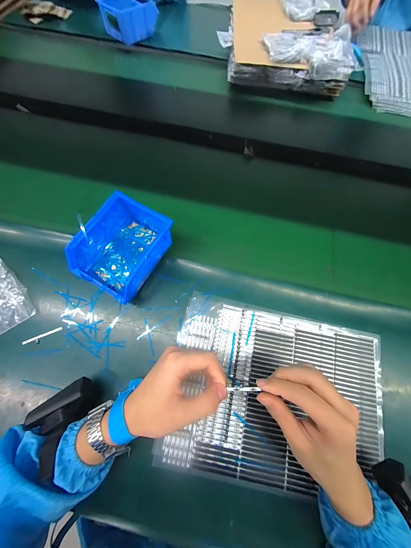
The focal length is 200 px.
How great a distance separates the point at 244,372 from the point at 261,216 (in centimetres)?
30.9

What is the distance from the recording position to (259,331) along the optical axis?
31.6 centimetres

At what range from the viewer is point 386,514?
202 millimetres

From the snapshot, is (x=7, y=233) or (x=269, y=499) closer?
(x=269, y=499)

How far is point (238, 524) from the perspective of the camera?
0.25 metres

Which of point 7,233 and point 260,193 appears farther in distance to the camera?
point 260,193

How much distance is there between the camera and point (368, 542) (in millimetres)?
190

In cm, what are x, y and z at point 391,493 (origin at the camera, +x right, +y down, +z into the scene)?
(20.9, 24.7, 22.1)

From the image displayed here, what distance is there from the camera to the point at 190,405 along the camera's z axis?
0.20 meters

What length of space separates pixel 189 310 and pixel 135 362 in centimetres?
11.2

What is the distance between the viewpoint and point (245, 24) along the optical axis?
55.7cm

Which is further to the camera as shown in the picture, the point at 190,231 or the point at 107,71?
the point at 107,71

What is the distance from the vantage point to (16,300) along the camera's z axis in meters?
0.31

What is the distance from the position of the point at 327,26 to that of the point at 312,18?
0.189ft

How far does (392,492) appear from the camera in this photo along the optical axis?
221 millimetres

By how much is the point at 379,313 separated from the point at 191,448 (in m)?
0.35

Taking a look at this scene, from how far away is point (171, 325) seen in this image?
1.042ft

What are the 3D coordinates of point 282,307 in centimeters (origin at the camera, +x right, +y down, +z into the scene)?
(13.2, 5.7, 33.6)

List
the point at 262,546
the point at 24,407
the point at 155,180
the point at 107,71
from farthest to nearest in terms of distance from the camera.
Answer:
the point at 107,71, the point at 155,180, the point at 24,407, the point at 262,546

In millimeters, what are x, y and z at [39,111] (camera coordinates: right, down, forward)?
(-426, -419, 505)

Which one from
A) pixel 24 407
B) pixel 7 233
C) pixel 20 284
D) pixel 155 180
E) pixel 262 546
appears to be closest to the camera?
pixel 262 546

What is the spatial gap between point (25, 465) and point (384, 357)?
1.600 feet

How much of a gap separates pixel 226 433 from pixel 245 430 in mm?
28
